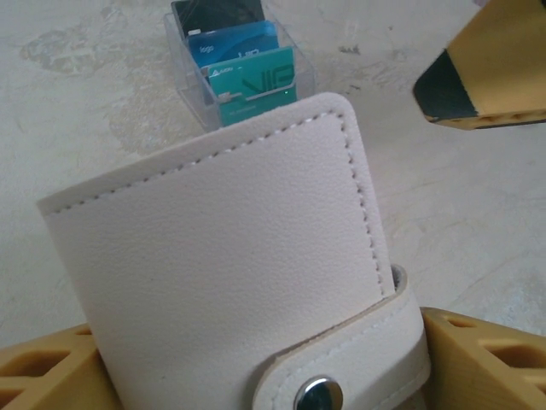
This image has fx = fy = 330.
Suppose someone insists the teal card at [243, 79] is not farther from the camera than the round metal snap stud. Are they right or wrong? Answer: wrong
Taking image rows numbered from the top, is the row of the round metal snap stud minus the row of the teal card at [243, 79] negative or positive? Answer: positive
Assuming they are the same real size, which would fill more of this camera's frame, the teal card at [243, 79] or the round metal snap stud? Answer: the round metal snap stud
